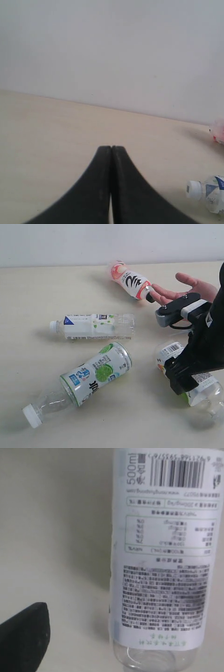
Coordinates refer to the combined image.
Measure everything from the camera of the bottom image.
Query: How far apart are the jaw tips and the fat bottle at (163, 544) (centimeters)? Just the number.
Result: 4.0
